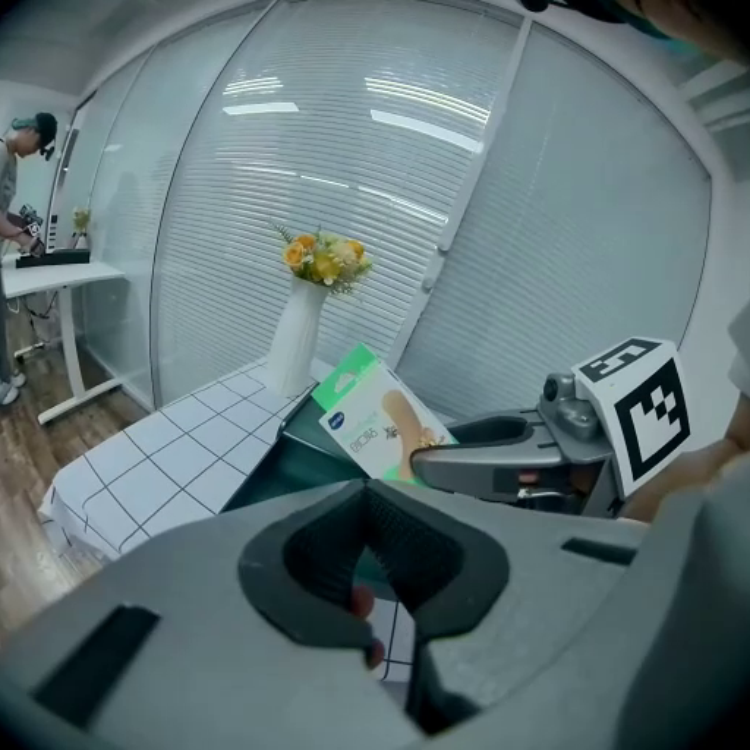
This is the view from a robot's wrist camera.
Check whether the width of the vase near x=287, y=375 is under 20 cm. Yes
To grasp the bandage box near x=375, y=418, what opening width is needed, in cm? About 9.2 cm, judging by the image.
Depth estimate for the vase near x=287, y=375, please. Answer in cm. Estimated at 43.1 cm.
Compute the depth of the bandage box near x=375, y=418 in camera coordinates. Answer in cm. About 16.7 cm.
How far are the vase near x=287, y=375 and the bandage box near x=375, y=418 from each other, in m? approx 0.310 m
